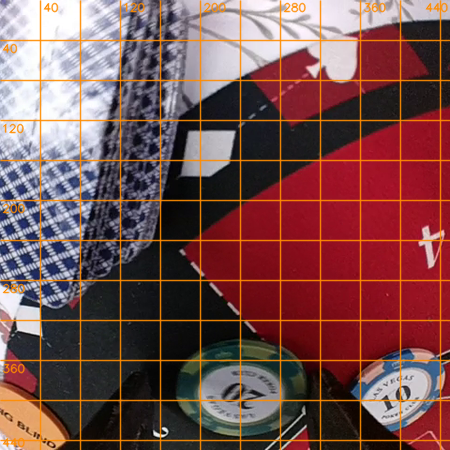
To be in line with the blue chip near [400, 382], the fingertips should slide six centimetres to the right.
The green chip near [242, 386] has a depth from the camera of nine centimetres.
